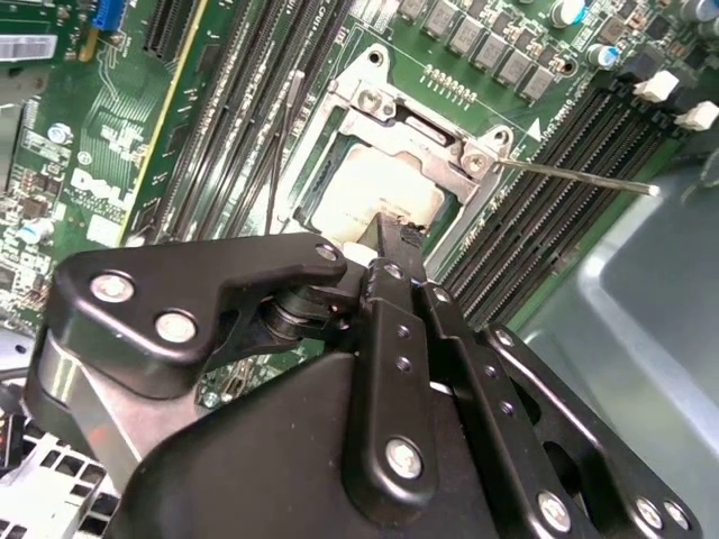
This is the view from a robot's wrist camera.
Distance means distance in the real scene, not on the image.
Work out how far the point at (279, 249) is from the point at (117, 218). 11.9 cm.
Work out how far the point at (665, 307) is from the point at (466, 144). 9.0 cm.
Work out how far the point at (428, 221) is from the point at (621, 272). 8.1 cm.
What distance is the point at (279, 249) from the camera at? 10.4 cm.
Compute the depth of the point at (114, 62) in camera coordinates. 15.9 cm.
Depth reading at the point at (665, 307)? 15.3 cm.
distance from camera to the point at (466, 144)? 16.6 cm.
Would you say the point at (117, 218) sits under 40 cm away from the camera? Yes.
